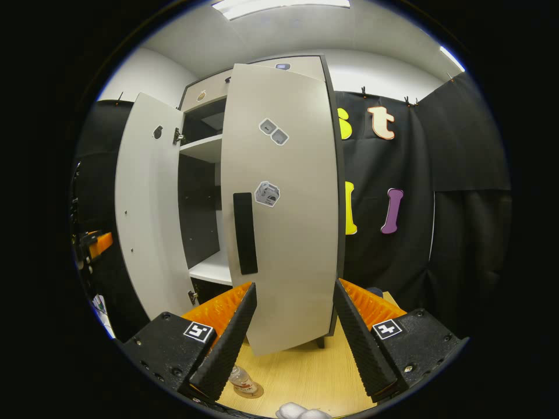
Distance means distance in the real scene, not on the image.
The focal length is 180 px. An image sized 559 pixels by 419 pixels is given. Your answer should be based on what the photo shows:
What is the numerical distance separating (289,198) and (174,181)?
378 millimetres

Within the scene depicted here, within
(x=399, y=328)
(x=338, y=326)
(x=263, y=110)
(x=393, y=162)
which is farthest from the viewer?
(x=393, y=162)

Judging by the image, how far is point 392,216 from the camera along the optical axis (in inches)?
34.51

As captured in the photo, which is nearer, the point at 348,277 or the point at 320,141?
the point at 320,141

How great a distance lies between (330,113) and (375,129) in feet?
2.393

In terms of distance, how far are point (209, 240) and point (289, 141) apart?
48.1 cm

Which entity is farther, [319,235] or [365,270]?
[365,270]

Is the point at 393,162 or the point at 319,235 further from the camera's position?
the point at 393,162

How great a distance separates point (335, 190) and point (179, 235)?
1.508 ft

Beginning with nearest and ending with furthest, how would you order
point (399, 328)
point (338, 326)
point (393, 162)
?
point (399, 328), point (338, 326), point (393, 162)

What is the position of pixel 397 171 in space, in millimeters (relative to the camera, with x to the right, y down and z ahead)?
(695, -279, 848)

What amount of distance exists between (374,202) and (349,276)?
526 mm

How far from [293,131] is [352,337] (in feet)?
1.234

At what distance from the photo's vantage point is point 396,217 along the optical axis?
873 mm

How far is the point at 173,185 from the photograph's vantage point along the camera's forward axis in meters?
0.459

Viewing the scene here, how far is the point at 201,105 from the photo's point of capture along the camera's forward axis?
18.79 inches

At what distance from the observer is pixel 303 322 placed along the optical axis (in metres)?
0.348

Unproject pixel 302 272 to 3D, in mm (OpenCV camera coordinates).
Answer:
(47, 148, 347)

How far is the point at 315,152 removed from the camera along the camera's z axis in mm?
349

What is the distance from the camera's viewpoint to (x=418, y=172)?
2.674ft

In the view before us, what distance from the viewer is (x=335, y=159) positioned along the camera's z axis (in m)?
0.369

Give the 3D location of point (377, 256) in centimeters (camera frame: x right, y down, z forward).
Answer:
(58.8, 31.2, 90.9)

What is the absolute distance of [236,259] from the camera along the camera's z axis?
0.961 feet
